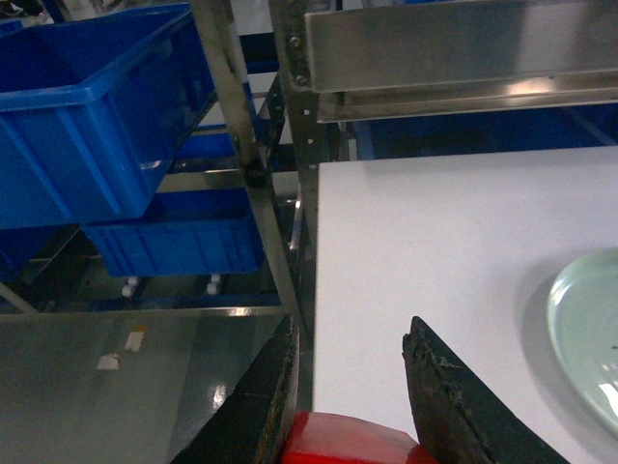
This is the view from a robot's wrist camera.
The distance separating the green plate at (589, 338) and pixel (259, 212) is roughly 51.1 cm.
The distance from the camera to the green plate at (589, 338) is 30.2 cm.
Of pixel (131, 370) and pixel (259, 212), the camera is closer to pixel (259, 212).
The distance between the camera and pixel (491, 170) comes out to 45.2 cm.
The distance from the camera to pixel (126, 92) is 47.0 cm.
The range from the camera to pixel (146, 153) is 51.9 cm.
The distance between the lens and pixel (319, 79) is 35.7 cm.
Pixel (115, 122) sits 44.2 cm from the camera.
